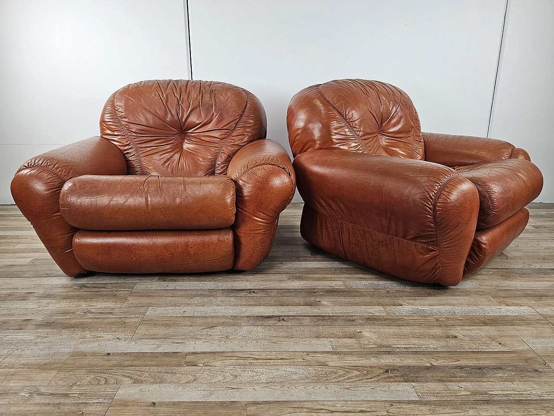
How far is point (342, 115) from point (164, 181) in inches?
44.1

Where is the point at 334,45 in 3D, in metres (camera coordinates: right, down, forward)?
(0.46, -1.30, 3.13)

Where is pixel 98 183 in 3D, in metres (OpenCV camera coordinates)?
(-0.82, -0.11, 1.79)

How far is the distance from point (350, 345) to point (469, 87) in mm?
2697

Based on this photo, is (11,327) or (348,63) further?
(348,63)

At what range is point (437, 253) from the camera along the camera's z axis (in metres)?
1.76

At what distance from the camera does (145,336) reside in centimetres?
151

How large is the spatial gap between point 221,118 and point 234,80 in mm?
830

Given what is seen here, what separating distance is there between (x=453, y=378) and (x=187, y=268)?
4.11 feet

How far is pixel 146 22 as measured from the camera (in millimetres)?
3000

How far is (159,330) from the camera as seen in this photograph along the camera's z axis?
5.11ft

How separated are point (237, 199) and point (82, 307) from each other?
84 centimetres

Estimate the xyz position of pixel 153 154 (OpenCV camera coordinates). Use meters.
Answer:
(-0.77, -0.34, 2.44)

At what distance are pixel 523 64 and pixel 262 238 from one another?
279cm

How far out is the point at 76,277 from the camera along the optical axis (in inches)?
79.9

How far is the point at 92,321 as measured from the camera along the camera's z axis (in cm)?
162

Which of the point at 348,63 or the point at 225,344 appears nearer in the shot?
the point at 225,344

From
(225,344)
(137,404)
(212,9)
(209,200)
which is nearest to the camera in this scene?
(137,404)

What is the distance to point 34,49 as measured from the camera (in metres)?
3.03

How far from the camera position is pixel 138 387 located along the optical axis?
1.25 metres

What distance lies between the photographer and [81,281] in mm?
1980

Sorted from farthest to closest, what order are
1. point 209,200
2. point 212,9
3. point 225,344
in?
point 212,9
point 209,200
point 225,344

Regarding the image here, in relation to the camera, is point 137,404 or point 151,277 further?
point 151,277
